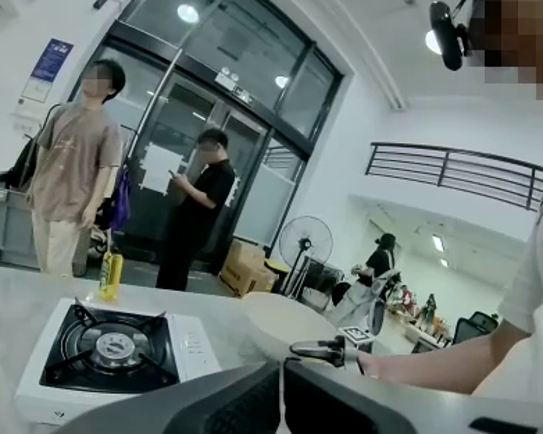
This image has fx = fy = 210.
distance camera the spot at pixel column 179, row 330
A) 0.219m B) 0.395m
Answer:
B)
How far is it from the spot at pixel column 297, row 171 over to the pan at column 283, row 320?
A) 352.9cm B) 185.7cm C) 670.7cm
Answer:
A)
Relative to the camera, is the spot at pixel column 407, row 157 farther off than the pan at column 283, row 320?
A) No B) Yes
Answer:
B)
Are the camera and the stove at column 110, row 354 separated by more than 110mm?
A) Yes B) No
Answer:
A)
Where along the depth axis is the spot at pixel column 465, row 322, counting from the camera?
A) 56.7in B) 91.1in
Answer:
A)
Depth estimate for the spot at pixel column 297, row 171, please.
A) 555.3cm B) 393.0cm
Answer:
B)
